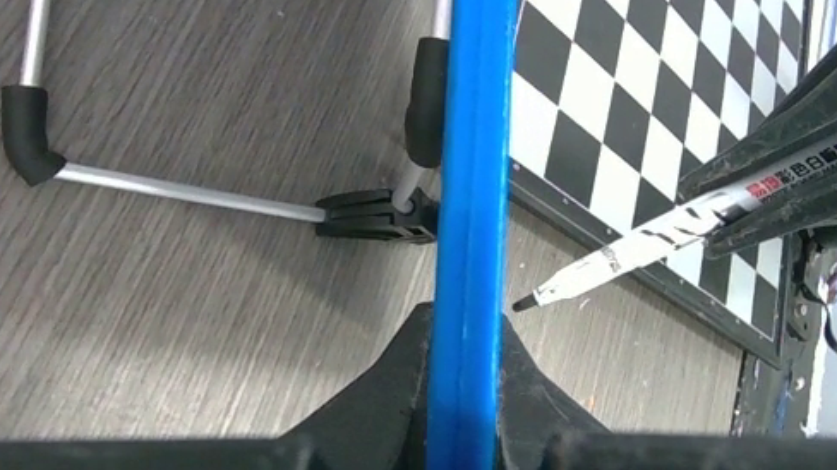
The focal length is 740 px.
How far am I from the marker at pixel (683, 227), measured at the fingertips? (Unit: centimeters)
About 7.7 centimeters
